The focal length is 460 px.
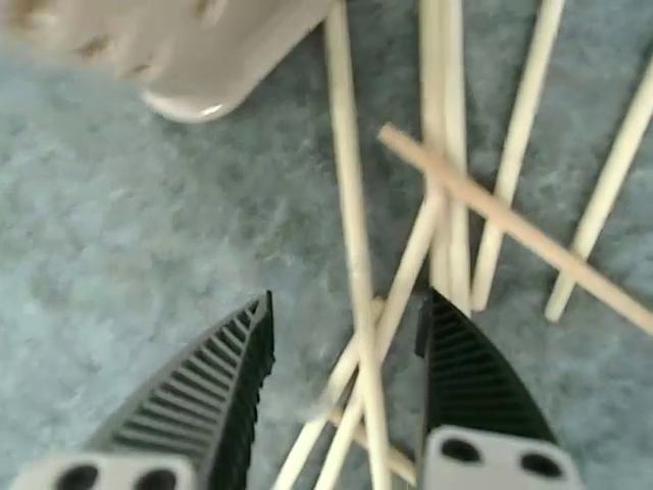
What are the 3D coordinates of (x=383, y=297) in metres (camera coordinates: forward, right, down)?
(0.158, 0.020, 0.017)

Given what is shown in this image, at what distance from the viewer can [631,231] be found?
0.144 meters

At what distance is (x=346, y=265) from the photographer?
0.155m

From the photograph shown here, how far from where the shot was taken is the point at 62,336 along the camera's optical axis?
164 mm

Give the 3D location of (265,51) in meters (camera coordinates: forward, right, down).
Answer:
(0.133, -0.017, -0.056)

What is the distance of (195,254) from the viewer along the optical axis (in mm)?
156

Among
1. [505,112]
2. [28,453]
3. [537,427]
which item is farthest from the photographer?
[28,453]

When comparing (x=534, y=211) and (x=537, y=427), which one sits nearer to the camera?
(x=537, y=427)

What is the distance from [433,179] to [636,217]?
64mm

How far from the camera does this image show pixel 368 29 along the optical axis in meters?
0.141

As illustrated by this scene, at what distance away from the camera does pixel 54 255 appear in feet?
0.519

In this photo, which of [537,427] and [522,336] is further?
[522,336]

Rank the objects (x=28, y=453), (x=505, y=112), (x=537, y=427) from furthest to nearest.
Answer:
(x=28, y=453), (x=505, y=112), (x=537, y=427)

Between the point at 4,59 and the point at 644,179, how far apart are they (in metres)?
0.201

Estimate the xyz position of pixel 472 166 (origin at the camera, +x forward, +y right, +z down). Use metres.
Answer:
(0.142, 0.045, -0.025)

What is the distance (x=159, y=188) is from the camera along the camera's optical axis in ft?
0.499

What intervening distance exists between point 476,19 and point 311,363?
121mm

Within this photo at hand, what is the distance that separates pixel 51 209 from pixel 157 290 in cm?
4.4

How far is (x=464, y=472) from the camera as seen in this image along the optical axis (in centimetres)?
7.0

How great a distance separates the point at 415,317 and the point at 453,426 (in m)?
0.074

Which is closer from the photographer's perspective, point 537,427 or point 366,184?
point 537,427

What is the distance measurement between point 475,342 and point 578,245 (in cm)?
6.2

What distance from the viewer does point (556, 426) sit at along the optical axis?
0.161 meters
